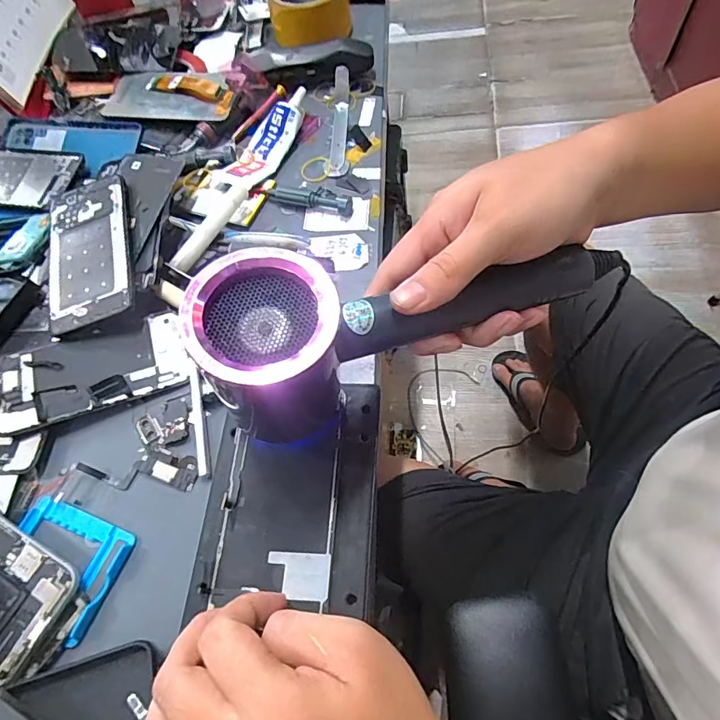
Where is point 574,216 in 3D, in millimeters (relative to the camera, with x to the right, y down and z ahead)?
(114, -76, 249)

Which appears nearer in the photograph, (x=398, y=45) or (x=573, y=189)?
(x=573, y=189)

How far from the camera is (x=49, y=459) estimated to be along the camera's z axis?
0.352 metres

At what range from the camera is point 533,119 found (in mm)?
1510

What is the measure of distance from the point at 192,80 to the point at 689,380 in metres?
0.635

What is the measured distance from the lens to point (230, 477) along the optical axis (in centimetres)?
31.5

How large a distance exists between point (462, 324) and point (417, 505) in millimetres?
311

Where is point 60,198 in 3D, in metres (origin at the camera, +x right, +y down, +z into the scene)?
(-0.276, -0.148, 0.440)

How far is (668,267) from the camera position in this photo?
115.6cm

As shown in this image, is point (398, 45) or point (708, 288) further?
point (398, 45)

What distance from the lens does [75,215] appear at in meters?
0.427

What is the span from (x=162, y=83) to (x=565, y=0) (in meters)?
1.881

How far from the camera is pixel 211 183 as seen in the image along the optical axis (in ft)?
1.539

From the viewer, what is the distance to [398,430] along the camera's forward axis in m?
1.077

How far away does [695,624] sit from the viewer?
0.876 ft

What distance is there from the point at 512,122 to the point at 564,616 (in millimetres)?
1510

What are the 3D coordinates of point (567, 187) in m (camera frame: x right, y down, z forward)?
(0.105, -0.087, 0.238)

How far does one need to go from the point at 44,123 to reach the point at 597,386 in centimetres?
70.0

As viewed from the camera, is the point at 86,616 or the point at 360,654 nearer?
the point at 360,654

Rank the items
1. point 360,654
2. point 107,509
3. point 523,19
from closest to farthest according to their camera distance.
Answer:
1. point 360,654
2. point 107,509
3. point 523,19

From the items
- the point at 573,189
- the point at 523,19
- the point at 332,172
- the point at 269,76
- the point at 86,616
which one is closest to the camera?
the point at 573,189

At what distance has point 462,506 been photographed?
0.532m

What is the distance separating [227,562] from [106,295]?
23.5cm
